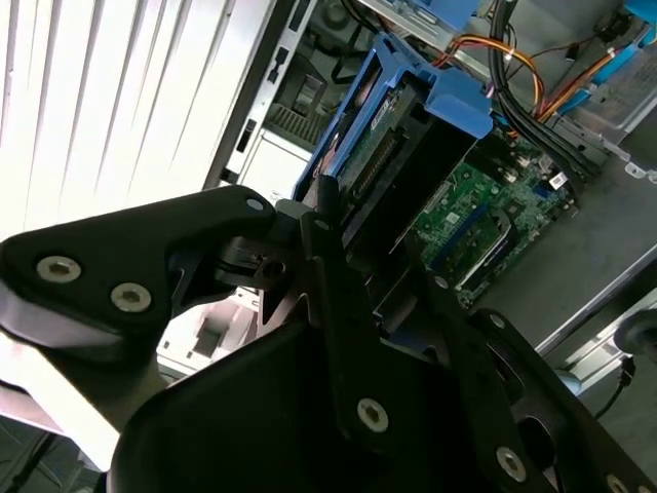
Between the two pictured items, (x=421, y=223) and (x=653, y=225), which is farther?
(x=421, y=223)

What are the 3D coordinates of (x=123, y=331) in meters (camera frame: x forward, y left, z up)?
(0.065, 0.033, -0.014)

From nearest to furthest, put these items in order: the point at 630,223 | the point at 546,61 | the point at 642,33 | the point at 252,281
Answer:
the point at 252,281, the point at 642,33, the point at 630,223, the point at 546,61

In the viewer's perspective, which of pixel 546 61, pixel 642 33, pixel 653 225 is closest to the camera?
pixel 642 33

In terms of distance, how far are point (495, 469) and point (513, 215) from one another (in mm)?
450

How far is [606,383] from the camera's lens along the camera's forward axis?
622 mm

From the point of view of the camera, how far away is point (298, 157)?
30.9 cm

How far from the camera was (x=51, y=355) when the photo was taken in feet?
0.220

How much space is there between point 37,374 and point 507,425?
0.280 feet

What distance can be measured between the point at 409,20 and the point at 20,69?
1.447 ft

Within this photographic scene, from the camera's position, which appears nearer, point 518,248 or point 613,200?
point 613,200

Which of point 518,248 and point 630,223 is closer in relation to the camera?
point 630,223

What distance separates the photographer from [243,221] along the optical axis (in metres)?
0.103

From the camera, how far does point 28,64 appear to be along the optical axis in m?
0.441

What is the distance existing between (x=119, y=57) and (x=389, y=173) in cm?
42.9

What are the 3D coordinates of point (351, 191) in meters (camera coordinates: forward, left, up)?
(0.137, -0.008, 0.018)

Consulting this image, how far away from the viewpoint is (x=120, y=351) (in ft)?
0.219

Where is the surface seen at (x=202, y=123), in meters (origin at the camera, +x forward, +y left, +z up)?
(0.464, 0.143, 0.138)

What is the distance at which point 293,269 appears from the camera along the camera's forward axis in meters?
0.114

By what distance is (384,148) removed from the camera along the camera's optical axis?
12.7 cm

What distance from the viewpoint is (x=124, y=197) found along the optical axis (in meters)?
0.522

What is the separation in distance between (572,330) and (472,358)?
330 millimetres

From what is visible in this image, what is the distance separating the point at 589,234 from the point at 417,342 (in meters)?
0.391
